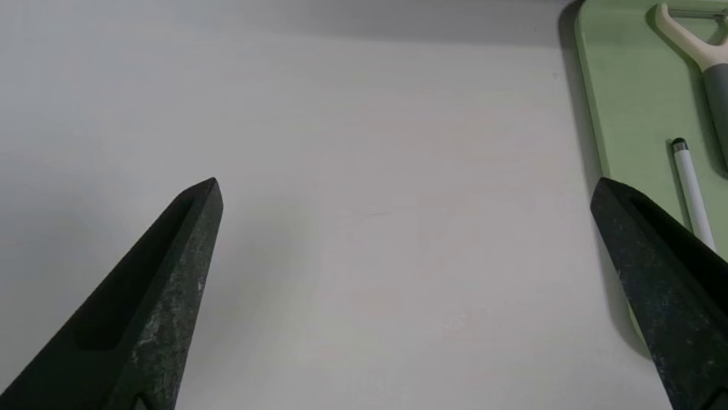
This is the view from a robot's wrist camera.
camera distance the spot at pixel (363,139) minus the spot at pixel (68,337) (centimeters):
24
the spot at pixel (422,248) → the spot at pixel (340,327) length (centimeters):
7
the spot at pixel (569,280) depth (from camera) (centimeters):
30
depth at the spot at pixel (1,132) (centimeters):
29
point-to-point distance the spot at pixel (363,139)–the spot at pixel (569,280) (centimeters):
15
the spot at pixel (340,327) range from camera (centimeters):
28
